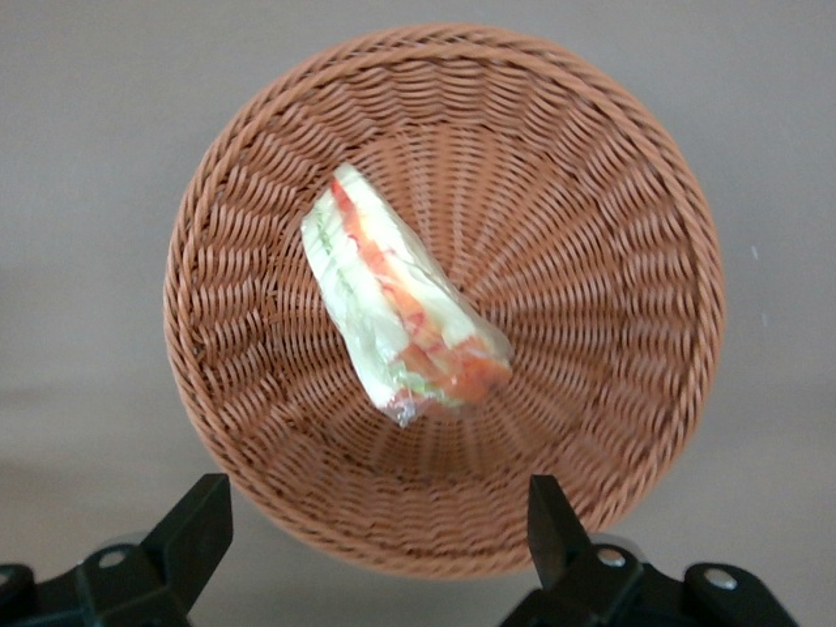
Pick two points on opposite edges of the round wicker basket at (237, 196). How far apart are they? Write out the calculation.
Physical span ≈ 28.9 cm
Edge pixels: (191, 420), (695, 180)
Span in pixels = sqrt((695 - 191)^2 + (420 - 180)^2) = 558 px
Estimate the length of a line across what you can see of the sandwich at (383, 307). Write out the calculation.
Physical span ≈ 5.3 cm
Edge pixels: (345, 341), (435, 262)
Span in pixels = sqrt((435 - 345)^2 + (341 - 262)^2) = 120 px
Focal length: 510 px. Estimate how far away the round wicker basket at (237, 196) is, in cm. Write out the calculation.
Distance from the camera = focal length * physical span / span in pixels = 510 * 28.9 / 558 = 26.4 cm
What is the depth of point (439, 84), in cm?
26.2
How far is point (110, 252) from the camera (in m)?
0.32
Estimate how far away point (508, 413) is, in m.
0.31
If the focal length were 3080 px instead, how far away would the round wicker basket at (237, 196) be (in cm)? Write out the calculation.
Distance from the camera = focal length * physical span / span in pixels = 3080 * 28.9 / 558 = 159.5 cm
